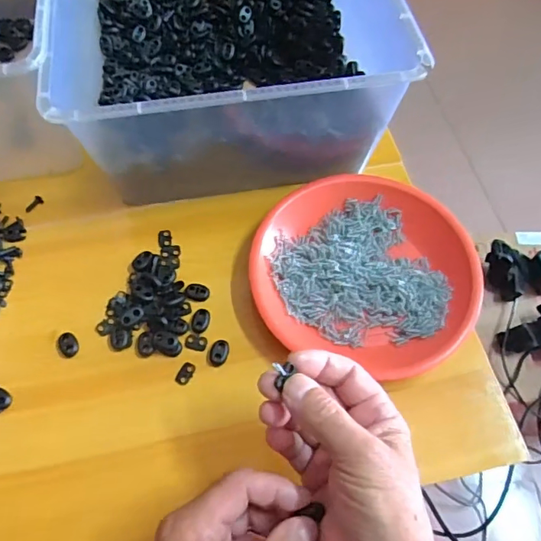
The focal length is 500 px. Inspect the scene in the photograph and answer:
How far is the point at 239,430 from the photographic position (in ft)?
1.298

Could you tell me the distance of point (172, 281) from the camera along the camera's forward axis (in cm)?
44.5

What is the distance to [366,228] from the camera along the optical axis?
1.536 feet

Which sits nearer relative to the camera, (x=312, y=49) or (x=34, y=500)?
(x=34, y=500)

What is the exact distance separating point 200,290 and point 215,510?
204mm

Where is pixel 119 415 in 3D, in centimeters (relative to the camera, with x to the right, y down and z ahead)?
(-11.9, 11.4, 39.3)

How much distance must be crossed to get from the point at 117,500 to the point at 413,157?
117.0 cm

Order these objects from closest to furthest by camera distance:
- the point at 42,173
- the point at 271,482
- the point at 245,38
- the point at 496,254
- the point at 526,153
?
1. the point at 271,482
2. the point at 42,173
3. the point at 245,38
4. the point at 496,254
5. the point at 526,153

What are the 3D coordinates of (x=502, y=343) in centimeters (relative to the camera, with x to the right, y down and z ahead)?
(32.4, 10.2, 69.7)

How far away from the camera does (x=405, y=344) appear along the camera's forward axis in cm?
42.0

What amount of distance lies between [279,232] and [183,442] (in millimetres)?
197

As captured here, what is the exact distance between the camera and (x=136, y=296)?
1.425 feet

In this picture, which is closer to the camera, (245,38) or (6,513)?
(6,513)

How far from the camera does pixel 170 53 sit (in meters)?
0.554

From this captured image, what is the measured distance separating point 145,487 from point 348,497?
18.4 centimetres

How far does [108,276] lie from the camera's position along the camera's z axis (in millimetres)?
453

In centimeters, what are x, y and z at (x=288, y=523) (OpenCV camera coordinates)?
(1.0, 14.5, 28.7)

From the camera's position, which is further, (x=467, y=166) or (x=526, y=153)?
(x=526, y=153)

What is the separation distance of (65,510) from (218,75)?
1.465ft

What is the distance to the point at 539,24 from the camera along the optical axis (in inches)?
61.47

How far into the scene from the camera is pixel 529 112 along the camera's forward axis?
169.5 centimetres

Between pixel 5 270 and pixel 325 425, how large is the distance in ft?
1.104

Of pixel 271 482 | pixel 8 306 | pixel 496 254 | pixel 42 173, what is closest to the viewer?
pixel 271 482
